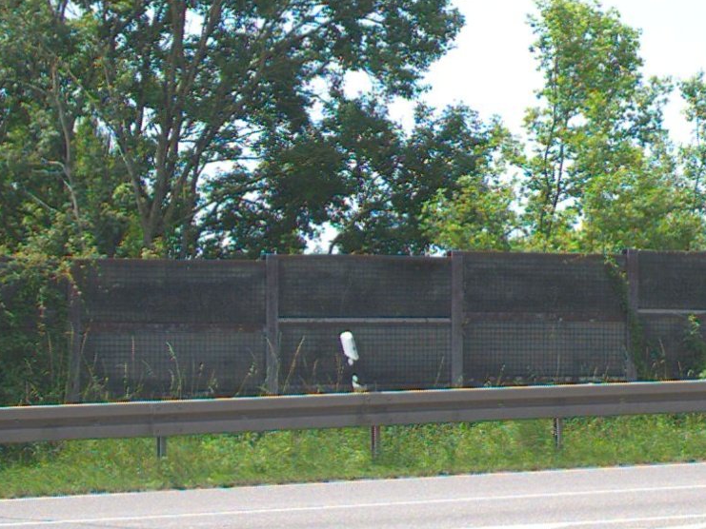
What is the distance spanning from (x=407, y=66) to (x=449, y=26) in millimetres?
759

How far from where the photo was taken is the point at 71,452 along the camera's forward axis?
2882 cm

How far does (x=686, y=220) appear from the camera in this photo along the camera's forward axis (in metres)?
34.1

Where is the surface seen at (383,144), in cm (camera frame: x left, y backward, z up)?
(-40, -4298, 158)

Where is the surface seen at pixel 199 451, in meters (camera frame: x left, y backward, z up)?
(1.36, -29.04, -1.65)

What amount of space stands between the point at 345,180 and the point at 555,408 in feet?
47.1

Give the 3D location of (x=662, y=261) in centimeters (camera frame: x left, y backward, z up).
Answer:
(-311, -3273, 3)

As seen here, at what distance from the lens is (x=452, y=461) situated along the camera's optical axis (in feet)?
97.2

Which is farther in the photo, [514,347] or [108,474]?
[514,347]

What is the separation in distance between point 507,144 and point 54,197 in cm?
593

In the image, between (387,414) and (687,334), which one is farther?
(687,334)

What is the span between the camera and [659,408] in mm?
30928

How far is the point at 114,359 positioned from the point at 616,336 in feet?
17.9

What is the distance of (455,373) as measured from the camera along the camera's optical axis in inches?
1246

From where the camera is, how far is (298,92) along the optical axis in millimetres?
45515

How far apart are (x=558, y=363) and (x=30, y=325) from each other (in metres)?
5.60

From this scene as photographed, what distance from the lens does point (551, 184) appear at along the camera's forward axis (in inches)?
1521

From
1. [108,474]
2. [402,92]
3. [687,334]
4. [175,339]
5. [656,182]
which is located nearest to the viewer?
[108,474]

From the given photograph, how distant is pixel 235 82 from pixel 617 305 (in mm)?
15794

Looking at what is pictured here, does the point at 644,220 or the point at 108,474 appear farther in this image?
the point at 644,220

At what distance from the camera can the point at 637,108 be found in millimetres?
34195

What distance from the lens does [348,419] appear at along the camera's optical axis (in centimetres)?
2934

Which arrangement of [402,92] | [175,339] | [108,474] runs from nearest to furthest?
[108,474] → [175,339] → [402,92]
